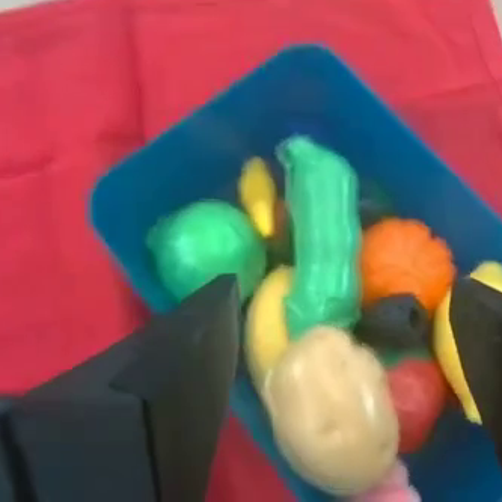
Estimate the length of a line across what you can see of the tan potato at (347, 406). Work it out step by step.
Real size ≈ 4.2 cm
Edges: (275, 430), (388, 394)
Size in the image = √((388 − 275)² + (430 − 394)²) = 119 px
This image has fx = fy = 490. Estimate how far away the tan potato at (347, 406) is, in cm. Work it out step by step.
Depth = focal length × real size / size in the image = 490 × 4.2 / 119 = 17.3 cm
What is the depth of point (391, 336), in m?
0.194
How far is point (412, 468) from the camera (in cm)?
20.0
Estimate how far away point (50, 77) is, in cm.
27.3
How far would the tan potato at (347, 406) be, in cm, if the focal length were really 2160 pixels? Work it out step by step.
Depth = focal length × real size / size in the image = 2160 × 4.2 / 119 = 76.2 cm
